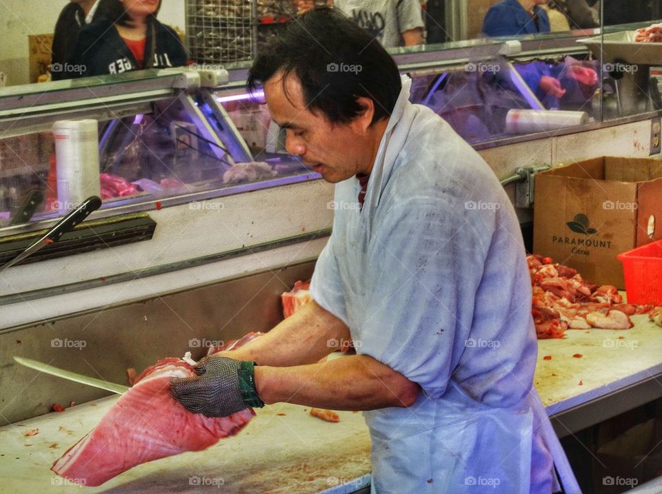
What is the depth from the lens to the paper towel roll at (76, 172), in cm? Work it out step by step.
Opposite edges: (63, 120), (68, 211)
Physical size across the line of sight ≈ 26.8 cm
Size in pixels = √((68 − 63)² + (211 − 120)²) = 91 px
Focal length ≈ 860 px
Depth = focal length × physical size ÷ size in pixels = 860 × 26.8 ÷ 91 = 253.3 cm
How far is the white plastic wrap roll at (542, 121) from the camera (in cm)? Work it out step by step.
Opposite edges: (505, 121), (588, 121)
Physical size across the line of sight ≈ 37.2 cm
Size in pixels = 588 − 505 = 83 px
Depth = focal length × physical size ÷ size in pixels = 860 × 37.2 ÷ 83 = 385.4 cm
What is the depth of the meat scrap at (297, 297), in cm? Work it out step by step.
Opposite edges: (309, 280), (284, 318)
Physical size across the line of sight ≈ 15.5 cm
Size in pixels = √((309 − 284)² + (318 − 280)²) = 45 px
Depth = focal length × physical size ÷ size in pixels = 860 × 15.5 ÷ 45 = 296.2 cm
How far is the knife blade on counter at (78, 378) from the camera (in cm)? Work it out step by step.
Opposite edges: (13, 359), (126, 391)
Physical size across the line of sight ≈ 31.3 cm
Size in pixels = √((126 − 13)² + (391 − 359)²) = 117 px
Depth = focal length × physical size ÷ size in pixels = 860 × 31.3 ÷ 117 = 230.1 cm
